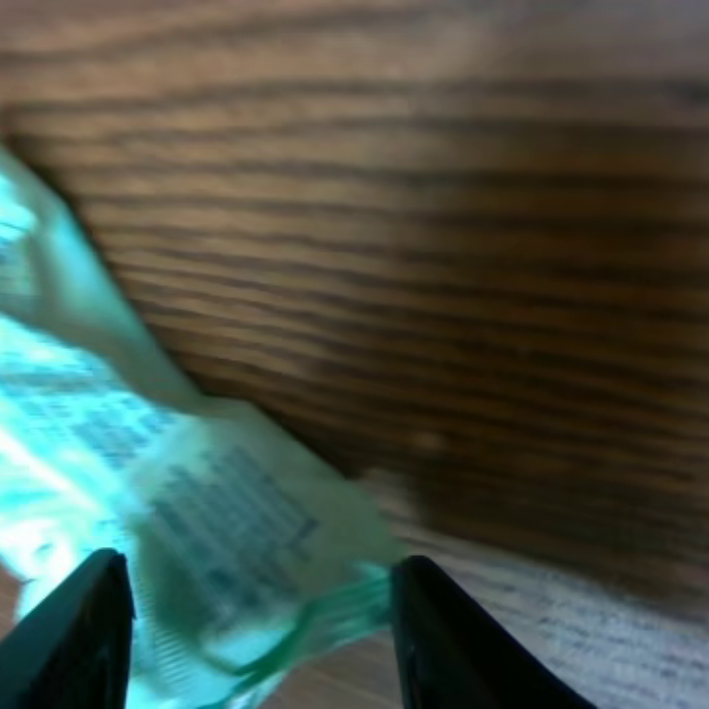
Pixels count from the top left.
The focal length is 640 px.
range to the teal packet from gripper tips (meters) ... 0.06
